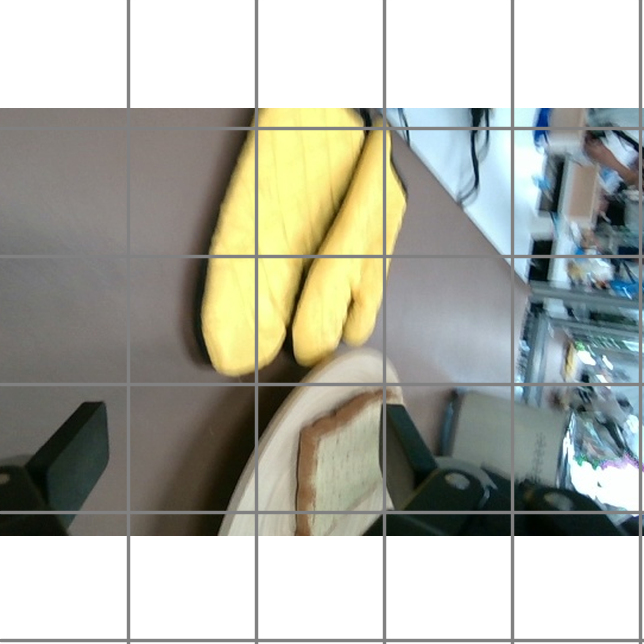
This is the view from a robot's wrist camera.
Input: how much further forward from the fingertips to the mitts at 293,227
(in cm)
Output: 18.8 cm
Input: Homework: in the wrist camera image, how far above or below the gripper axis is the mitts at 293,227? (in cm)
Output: 6.8 cm up
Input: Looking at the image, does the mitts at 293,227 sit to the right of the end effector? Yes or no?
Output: yes
